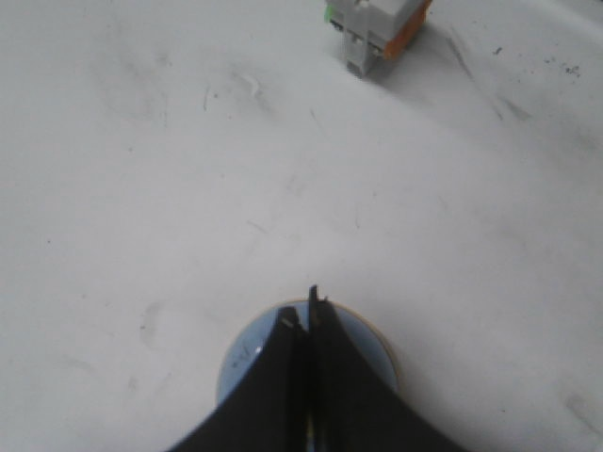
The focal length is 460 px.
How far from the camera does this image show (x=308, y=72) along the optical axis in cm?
20.6

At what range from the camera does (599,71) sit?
0.200 m

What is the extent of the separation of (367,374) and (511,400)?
11.3cm

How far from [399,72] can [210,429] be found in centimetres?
17.6

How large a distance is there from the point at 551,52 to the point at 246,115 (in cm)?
13.5

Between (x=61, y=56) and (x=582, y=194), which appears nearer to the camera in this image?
(x=582, y=194)

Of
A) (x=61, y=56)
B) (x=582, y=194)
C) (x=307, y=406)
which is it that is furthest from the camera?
(x=61, y=56)

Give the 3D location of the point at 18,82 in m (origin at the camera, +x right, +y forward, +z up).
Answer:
(-0.126, 0.211, 0.060)

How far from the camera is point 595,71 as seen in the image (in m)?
0.200

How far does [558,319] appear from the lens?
0.570 feet

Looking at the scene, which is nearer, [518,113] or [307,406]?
[307,406]

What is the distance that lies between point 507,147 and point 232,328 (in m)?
0.133

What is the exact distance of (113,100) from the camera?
0.679 ft

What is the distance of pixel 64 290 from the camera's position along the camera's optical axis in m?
0.184

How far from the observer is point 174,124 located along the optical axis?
0.202 meters

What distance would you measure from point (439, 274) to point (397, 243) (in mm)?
20

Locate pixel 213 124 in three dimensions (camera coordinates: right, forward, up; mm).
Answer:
(-37, 202, 39)

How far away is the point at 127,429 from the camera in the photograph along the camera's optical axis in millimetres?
169

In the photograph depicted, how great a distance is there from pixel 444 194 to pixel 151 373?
13.3 centimetres

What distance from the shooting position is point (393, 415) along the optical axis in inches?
2.72

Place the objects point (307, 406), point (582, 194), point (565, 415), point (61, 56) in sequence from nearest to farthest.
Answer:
point (307, 406)
point (565, 415)
point (582, 194)
point (61, 56)

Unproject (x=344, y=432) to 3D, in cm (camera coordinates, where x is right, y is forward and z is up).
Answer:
(0.6, 6.5, -3.0)

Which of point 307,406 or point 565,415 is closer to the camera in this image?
point 307,406
